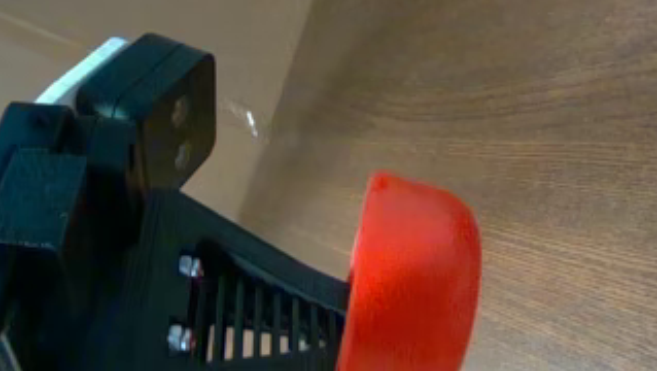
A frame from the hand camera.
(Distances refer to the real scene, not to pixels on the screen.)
**Question:** distance between the spot at (266, 42) and the spot at (126, 312)? Answer in a sentence.
**Answer:** It's about 72.9 centimetres.

**Question:** Am I right that the spot at (312, 112) is closer to the camera than the spot at (266, 42), or not?
**Answer:** Yes

**Question:** Check the photo: how much farther is the spot at (99, 17) than the spot at (13, 271)? Tell me briefly.
**Answer:** 66.5 centimetres, approximately.

**Question:** Relative to the camera, is the spot at (126, 312) nearer than the spot at (515, 126)?
**Answer:** Yes

**Question:** How far does the spot at (13, 271) sit from the spot at (289, 235)? Answer in a sentence.
**Answer:** I get 53.2 centimetres.

**Question:** If you measured straight from the spot at (99, 17) to the spot at (515, 126) with a ruler, what would you get? Tell me briefly.
**Answer:** Best guess: 57.4 centimetres.

